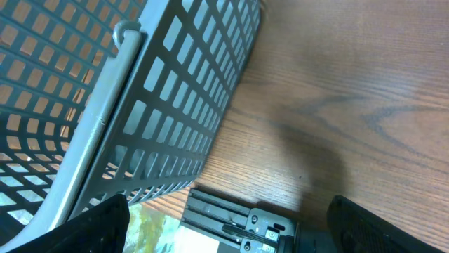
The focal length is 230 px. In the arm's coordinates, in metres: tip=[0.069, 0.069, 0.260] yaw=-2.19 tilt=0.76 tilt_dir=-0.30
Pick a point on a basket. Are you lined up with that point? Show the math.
Basket: at (137, 124)
Going straight down, the gripper lands at: (276, 194)
Error right in the image: about -0.070 m
Error up in the image: about 0.050 m
Image right, in the arm's axes = (cos(yaw), sin(yaw)) = (cos(-2.19), sin(-2.19)) = (-0.580, -0.814)
Image up, in the arm's axes = (-sin(yaw), cos(yaw)) = (0.814, -0.580)
Move = error right * image right + error up * image up = -0.070 * (-0.580, -0.814) + 0.050 * (0.814, -0.580) = (0.081, 0.028) m
Target = tip + move = (0.069, 0.069) + (0.081, 0.028) = (0.150, 0.097) m
Distance to move = sqrt(0.081^2 + 0.028^2) = 0.086 m
Lined up (within 0.02 m)? 0.086 >= 0.02, so no
